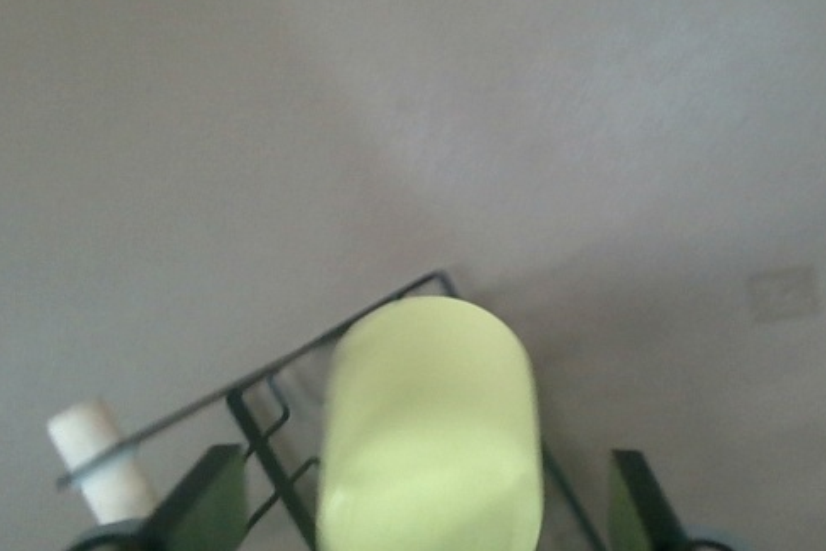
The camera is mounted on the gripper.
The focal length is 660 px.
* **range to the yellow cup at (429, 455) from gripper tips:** 0.3 centimetres
